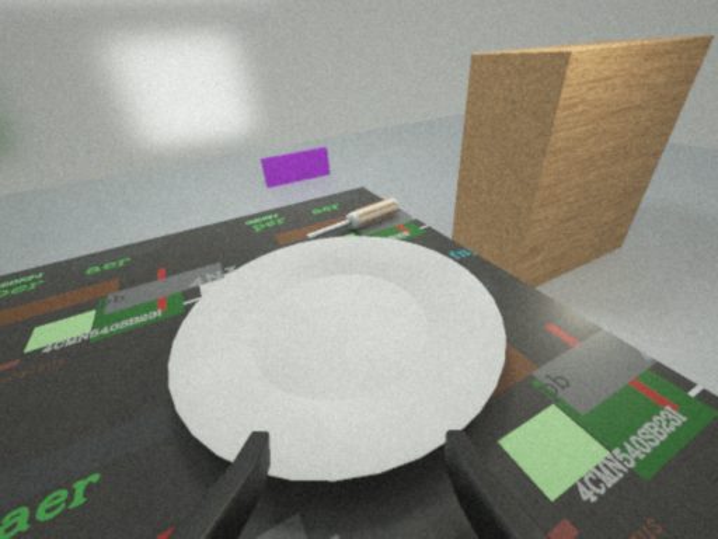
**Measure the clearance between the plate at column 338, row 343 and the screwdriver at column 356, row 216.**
22 mm

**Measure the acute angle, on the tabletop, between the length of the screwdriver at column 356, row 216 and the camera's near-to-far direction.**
57 degrees

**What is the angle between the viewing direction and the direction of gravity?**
56 degrees

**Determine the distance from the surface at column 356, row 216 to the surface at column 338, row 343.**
184 mm

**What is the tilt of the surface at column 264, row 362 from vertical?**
89 degrees

